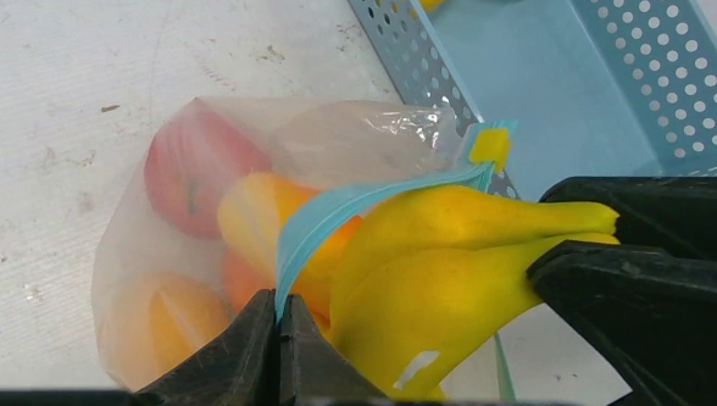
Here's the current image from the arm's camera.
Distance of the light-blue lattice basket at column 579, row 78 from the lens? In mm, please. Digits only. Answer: 482
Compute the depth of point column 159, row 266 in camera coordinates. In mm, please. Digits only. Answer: 335
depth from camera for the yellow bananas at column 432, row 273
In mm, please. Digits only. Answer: 132
